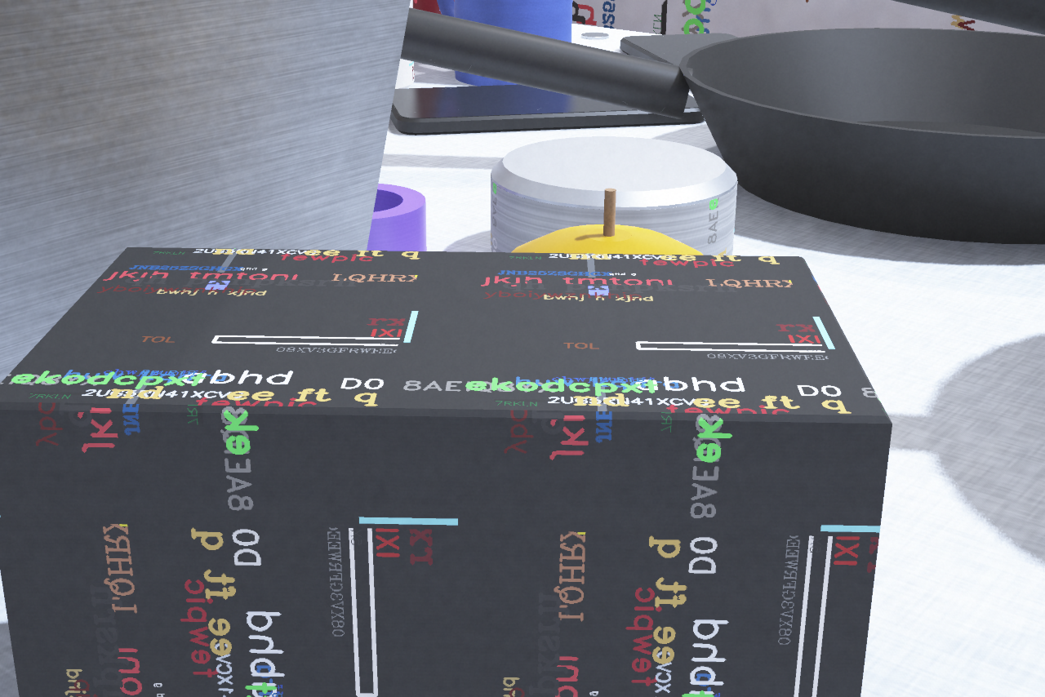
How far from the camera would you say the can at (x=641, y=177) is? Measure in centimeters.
46.4 centimetres

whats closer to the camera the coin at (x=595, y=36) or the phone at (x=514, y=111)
the phone

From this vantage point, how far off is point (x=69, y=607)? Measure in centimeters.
20.3 centimetres

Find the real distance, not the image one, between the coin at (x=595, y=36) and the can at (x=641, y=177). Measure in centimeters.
49.2 centimetres

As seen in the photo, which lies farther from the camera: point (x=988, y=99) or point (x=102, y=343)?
point (x=988, y=99)

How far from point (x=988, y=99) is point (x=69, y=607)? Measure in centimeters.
58.5 centimetres

